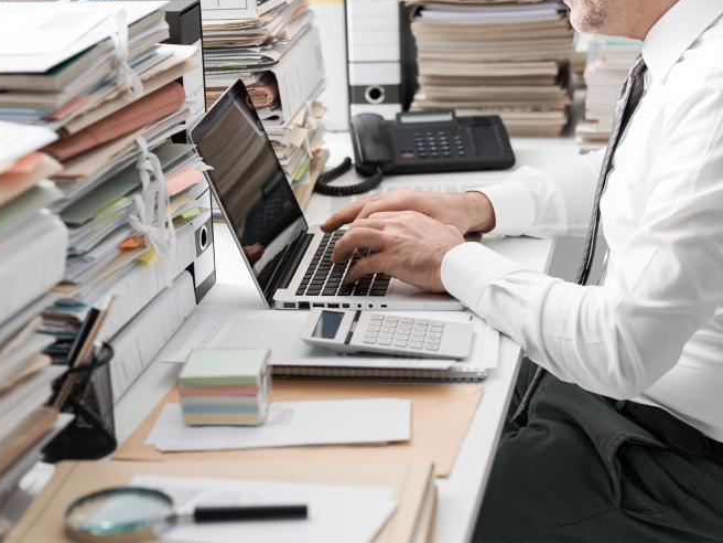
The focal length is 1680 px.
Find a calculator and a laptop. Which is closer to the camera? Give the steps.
Calculator: at (386, 334), depth ≈ 152.5 cm
Laptop: at (283, 222), depth ≈ 178.0 cm
Depths: 152.5 < 178.0
Closer: calculator
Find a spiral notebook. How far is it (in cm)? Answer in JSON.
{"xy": [324, 360], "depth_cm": 150.3}
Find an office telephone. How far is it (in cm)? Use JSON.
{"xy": [420, 147], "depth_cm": 214.8}
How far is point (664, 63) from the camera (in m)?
1.64
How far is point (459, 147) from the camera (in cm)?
214.8
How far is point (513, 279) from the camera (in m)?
1.58
